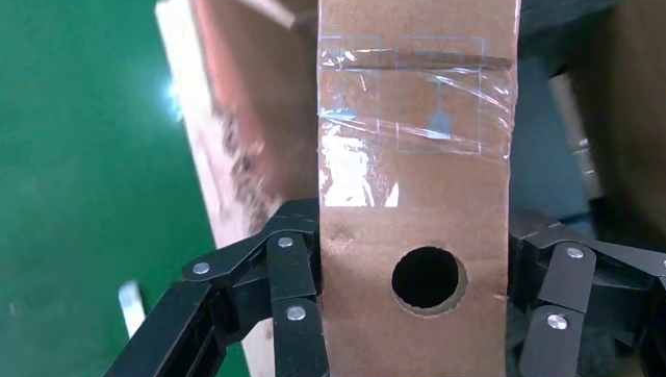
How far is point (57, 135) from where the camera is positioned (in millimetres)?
584

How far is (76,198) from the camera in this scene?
0.576 meters

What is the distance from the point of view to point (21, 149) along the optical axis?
0.603 meters

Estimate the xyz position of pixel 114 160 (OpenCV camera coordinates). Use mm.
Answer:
(-261, -34, 557)

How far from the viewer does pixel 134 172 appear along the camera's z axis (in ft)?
1.798

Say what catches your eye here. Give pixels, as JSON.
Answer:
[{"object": "slim box", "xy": [416, 119]}]

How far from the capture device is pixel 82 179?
573 millimetres

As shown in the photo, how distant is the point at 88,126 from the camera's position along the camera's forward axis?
1.863 ft

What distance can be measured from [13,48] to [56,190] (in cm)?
19.6

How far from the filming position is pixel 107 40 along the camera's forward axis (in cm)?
55.3

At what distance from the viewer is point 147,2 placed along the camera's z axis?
1.752 feet

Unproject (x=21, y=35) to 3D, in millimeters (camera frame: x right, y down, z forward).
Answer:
(-399, -196, 594)
